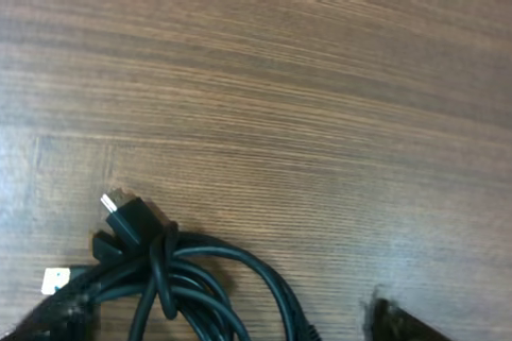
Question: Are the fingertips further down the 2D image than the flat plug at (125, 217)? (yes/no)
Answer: yes

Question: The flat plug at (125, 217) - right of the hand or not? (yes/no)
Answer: no

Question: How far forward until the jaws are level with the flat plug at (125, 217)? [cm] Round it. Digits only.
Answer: 8

